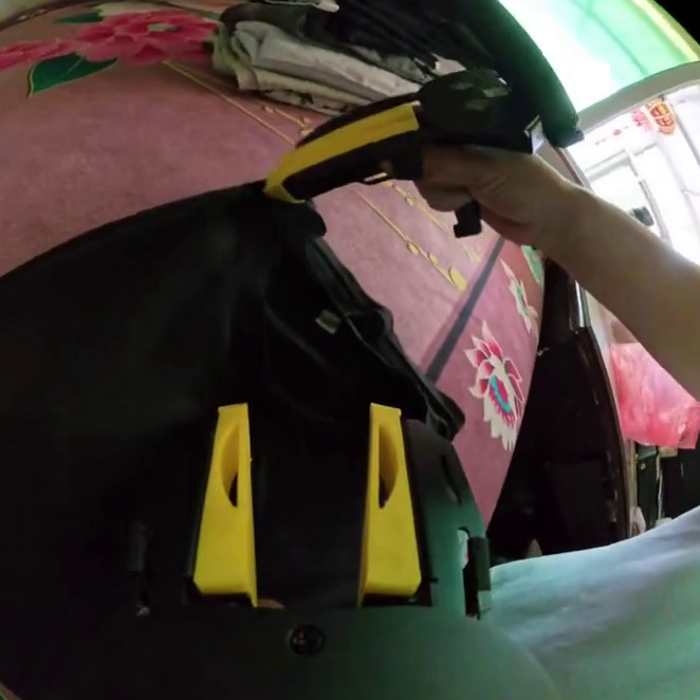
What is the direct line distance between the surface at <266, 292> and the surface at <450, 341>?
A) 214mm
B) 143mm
A)
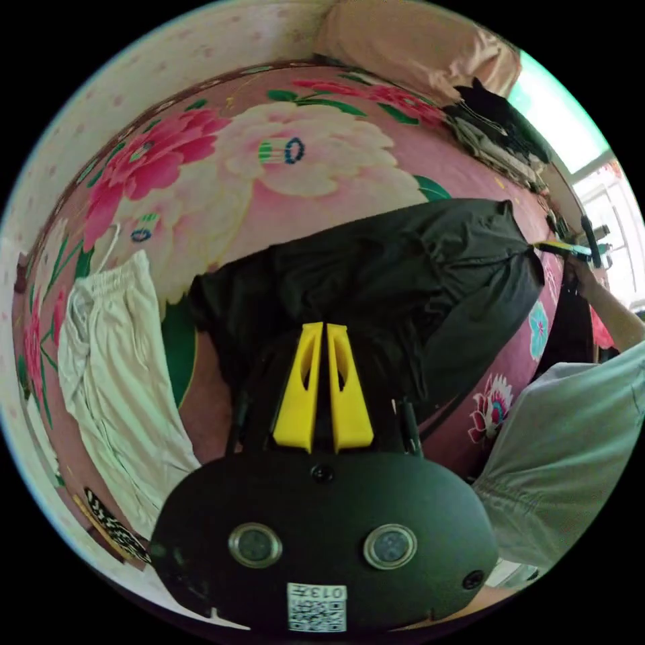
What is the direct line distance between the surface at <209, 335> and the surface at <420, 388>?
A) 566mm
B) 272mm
B)
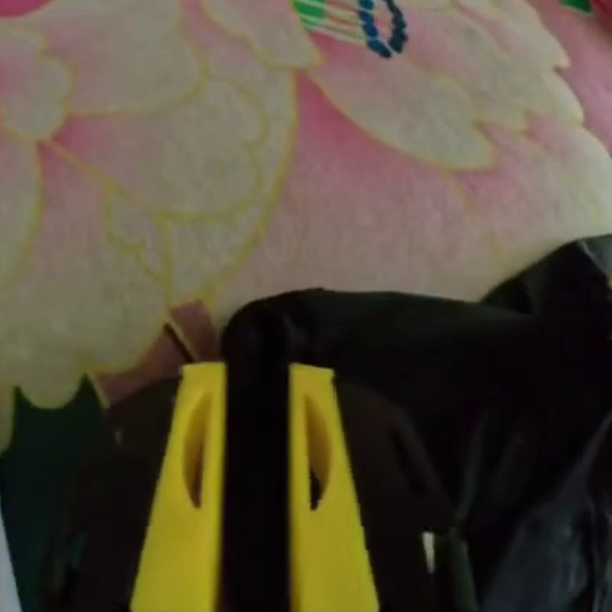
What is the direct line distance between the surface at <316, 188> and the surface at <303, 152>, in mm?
23mm
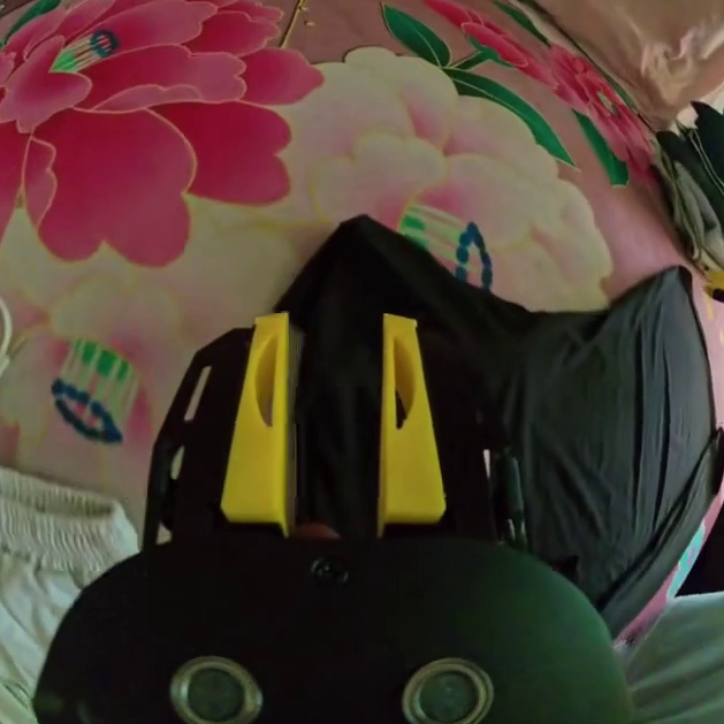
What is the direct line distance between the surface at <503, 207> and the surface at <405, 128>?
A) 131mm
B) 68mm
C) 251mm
A)
